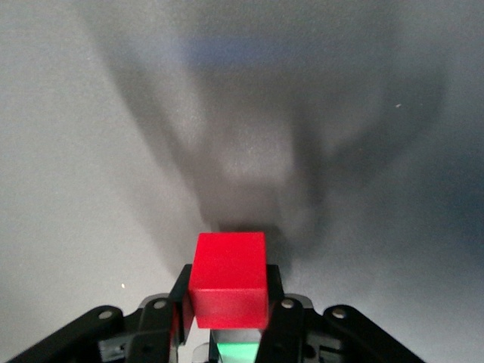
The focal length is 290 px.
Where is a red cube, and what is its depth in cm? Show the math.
Location: (228, 286)
Endpoints: (228, 233), (228, 328)
Span in the image = 328 - 233 = 95 px
True span ≈ 4.4 cm
Distance from the camera = focal length · true span / span in the image = 290 · 4.4 / 95 = 13.4 cm
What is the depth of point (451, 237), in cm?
16.7
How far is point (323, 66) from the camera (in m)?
0.12
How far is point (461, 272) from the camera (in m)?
0.18
